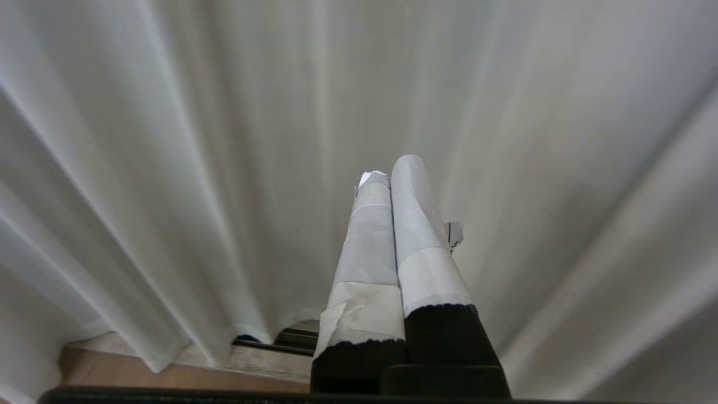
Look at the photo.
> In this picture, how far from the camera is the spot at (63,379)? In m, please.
0.963m
